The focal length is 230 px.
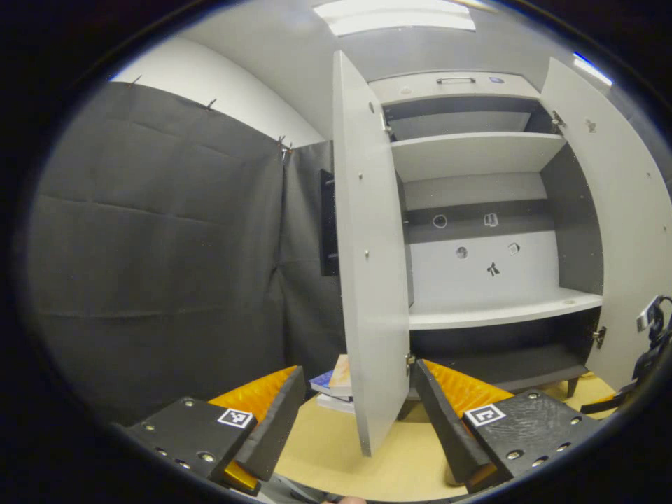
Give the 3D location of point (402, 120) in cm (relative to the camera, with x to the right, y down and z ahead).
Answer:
(20.7, -48.9, 58.6)

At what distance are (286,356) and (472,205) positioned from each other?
1240 millimetres

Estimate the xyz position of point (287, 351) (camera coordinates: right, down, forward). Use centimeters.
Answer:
(-28.7, 63.7, 114.3)

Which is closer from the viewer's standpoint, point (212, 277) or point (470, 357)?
point (470, 357)

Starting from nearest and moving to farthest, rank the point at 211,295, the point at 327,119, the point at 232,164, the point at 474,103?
the point at 474,103 → the point at 211,295 → the point at 232,164 → the point at 327,119

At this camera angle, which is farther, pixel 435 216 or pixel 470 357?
pixel 435 216

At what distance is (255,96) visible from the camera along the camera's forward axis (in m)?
1.66

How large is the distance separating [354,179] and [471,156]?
500 mm

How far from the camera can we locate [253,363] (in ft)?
3.04

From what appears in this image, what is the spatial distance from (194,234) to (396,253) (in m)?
0.86

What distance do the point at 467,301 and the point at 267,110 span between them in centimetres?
251.9

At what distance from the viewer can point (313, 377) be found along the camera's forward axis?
1091 mm

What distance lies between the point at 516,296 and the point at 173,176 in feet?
4.64

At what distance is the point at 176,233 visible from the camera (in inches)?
29.96

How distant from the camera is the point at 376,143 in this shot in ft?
1.23

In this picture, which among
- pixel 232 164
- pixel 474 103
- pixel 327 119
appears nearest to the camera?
pixel 474 103

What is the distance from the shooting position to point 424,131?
2.096 ft

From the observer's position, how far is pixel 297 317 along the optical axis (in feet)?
3.84

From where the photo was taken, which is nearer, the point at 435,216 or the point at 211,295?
the point at 435,216

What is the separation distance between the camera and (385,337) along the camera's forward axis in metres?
0.29

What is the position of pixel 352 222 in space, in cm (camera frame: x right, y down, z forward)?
(1.7, -3.4, 22.6)

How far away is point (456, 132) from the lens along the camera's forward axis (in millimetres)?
604

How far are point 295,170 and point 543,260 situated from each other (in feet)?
4.73
